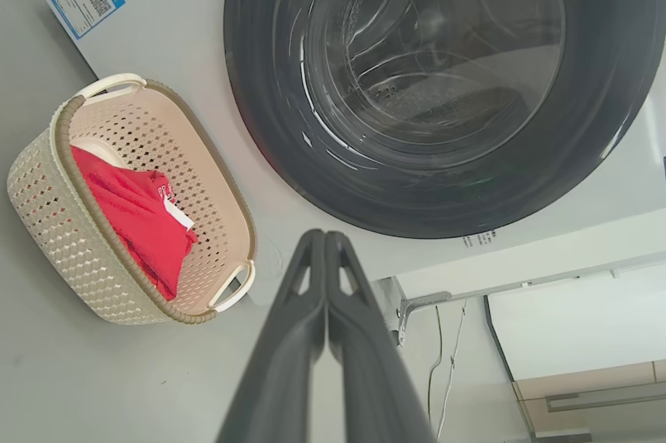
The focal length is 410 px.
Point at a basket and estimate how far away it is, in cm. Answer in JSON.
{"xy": [80, 246], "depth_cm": 39.3}
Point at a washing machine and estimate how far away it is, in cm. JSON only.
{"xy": [477, 62], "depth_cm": 49.1}
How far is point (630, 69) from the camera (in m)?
0.415
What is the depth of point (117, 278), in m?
0.405
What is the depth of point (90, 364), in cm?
46.9
